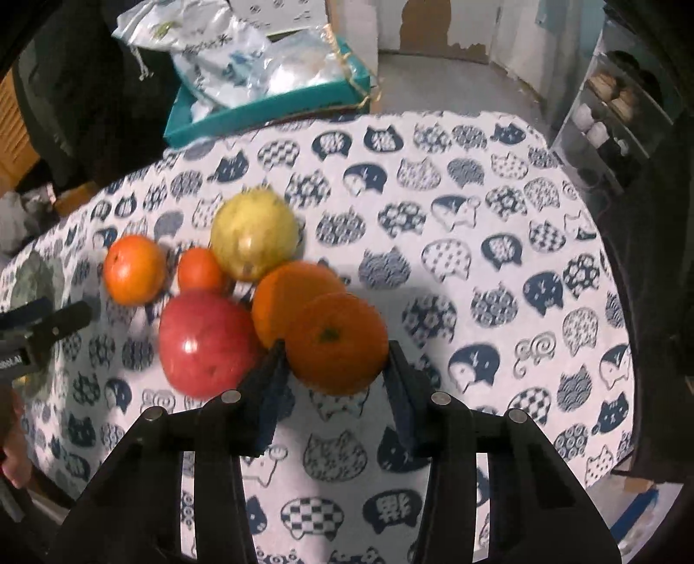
Prompt: How wide is the smooth round orange fruit at pixel (336,343), for grasping purposes, in mm?
Response: 39 millimeters

Prompt: Farther one, the smooth round orange fruit at pixel (336,343) or the teal box?
Response: the teal box

